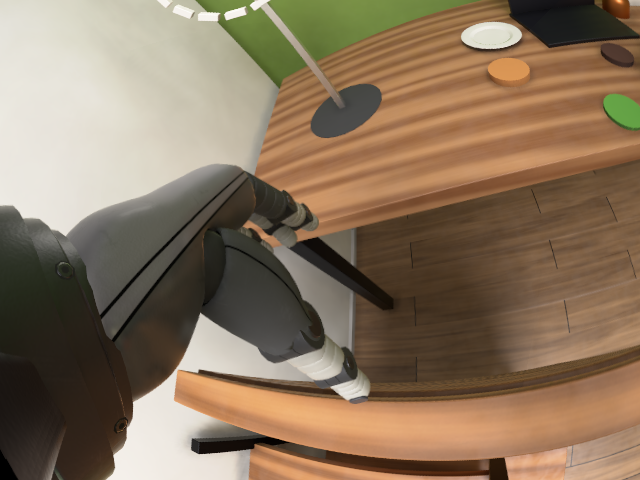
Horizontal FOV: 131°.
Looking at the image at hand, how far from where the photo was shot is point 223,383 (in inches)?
9.02

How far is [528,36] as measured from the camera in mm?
459

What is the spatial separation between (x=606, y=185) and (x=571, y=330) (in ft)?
2.27

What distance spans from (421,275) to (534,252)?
50.9 centimetres

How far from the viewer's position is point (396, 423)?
14.3cm

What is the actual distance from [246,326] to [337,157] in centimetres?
58.8

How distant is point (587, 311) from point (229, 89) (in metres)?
1.53

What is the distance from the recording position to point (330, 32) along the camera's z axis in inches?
37.81

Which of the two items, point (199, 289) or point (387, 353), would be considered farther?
point (387, 353)

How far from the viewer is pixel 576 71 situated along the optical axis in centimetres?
35.1

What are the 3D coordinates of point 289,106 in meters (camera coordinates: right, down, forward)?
(-0.105, -0.459, 0.886)

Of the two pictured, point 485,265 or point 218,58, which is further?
point 485,265

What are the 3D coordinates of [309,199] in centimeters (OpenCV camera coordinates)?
(-2.3, -8.9, 61.1)

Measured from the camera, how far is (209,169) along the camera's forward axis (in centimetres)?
10.2

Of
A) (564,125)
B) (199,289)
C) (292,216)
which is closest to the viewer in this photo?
(199,289)

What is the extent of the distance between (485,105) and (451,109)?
0.08 m

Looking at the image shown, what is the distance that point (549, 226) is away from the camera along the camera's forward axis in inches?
35.56

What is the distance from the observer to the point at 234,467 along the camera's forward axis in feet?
1.73

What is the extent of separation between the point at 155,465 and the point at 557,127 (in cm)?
101.8

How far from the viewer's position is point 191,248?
64mm

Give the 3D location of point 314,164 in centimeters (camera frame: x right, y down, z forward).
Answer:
(-1.3, -18.2, 65.8)

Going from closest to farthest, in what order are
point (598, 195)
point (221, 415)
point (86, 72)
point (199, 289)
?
point (199, 289) → point (221, 415) → point (86, 72) → point (598, 195)

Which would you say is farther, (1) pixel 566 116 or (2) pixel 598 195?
(2) pixel 598 195
